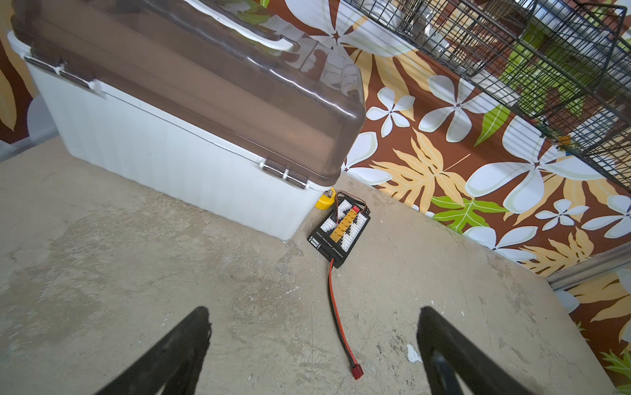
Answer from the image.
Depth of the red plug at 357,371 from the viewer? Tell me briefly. 26.5 cm or so.
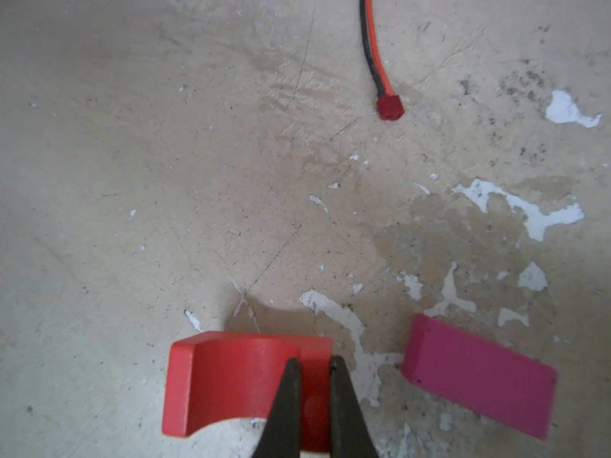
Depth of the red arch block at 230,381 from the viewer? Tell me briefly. 10.1 cm or so.
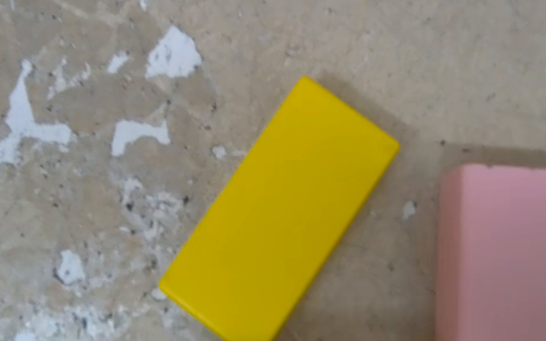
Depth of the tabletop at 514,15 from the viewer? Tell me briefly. 11.4 cm or so.
